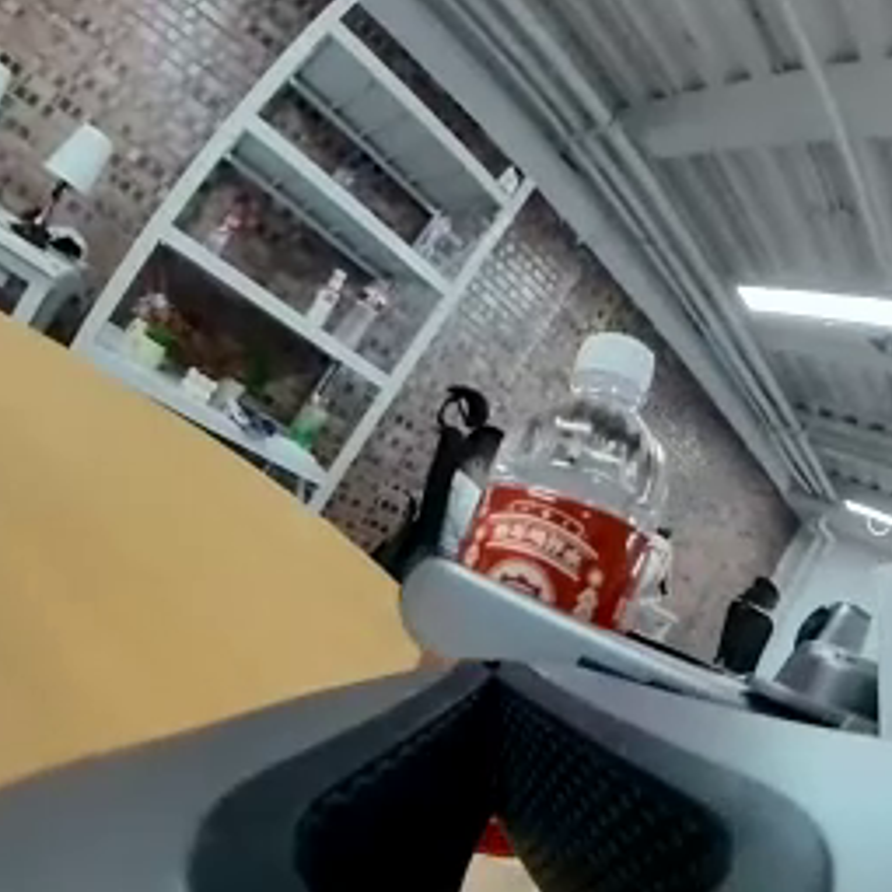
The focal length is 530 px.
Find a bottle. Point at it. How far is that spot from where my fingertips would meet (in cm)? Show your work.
Where the fingertips would meet: pixel (516, 646), depth ~ 11.0 cm
Bottle: pixel (575, 491), depth ~ 16.1 cm
Ahead = object depth - fingertip depth = 16.1 - 11.0 = 5.1 cm
Right of the fingertips ~ 2.2 cm
Down from the fingertips ~ -2.6 cm
Distance = sqrt(ahead**2 + right**2 + down**2) = sqrt(5.1**2 + 2.2**2 + (-2.6)**2) = 6.1 cm
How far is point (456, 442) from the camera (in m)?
2.009
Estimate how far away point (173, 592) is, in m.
0.362
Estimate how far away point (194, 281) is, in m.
2.013
